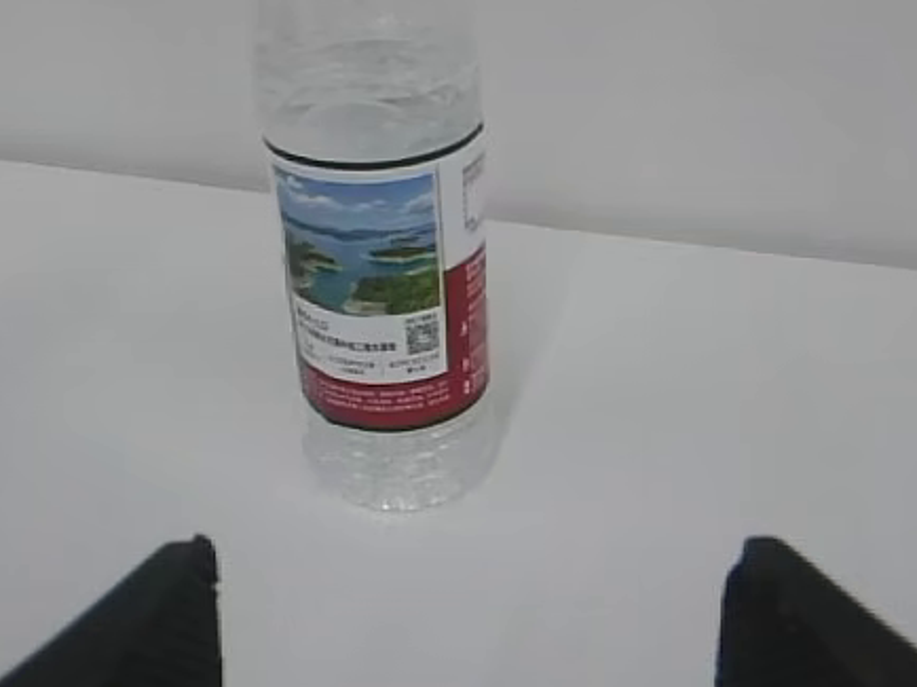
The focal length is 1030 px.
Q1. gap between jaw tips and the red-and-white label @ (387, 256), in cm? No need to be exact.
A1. The gap is 18 cm.

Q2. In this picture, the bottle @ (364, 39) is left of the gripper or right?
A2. Confirmed: left.

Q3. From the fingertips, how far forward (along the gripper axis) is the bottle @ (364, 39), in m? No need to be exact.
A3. About 0.19 m along the axis.

